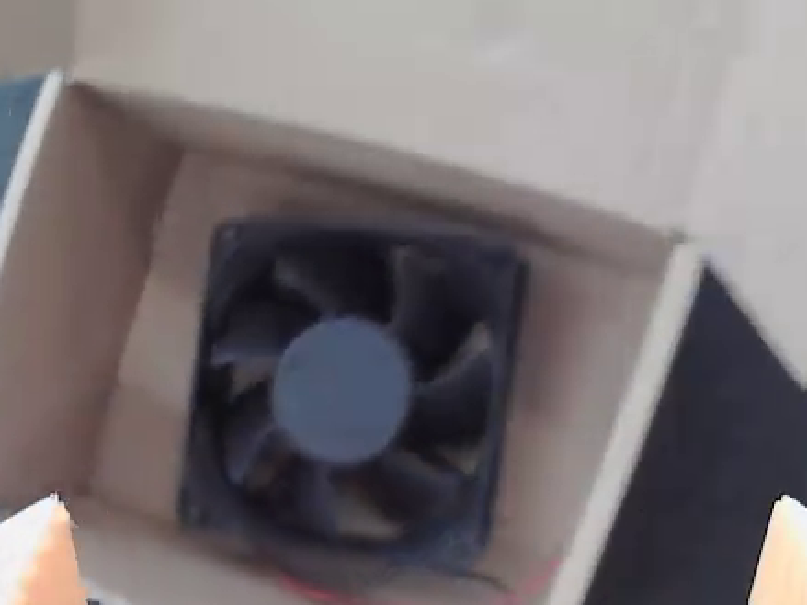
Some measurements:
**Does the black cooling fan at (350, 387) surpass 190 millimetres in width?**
no

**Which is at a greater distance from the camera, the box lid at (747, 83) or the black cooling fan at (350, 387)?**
the black cooling fan

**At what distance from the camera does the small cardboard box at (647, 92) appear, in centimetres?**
20.5 centimetres

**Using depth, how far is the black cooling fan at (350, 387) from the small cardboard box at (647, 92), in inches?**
5.1 inches

